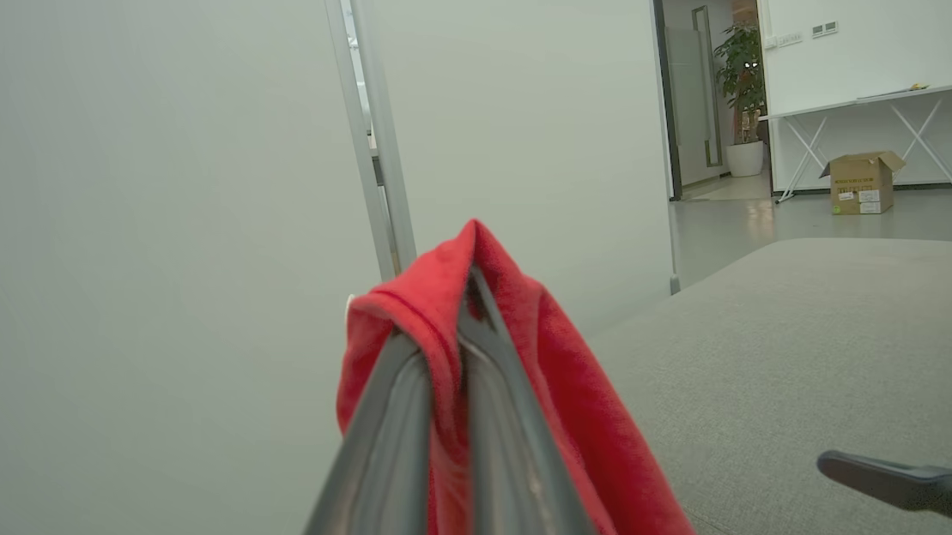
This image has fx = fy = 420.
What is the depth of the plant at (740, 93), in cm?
422.2
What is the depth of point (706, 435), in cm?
44.6
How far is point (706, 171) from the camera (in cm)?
451.9
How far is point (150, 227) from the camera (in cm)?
58.3
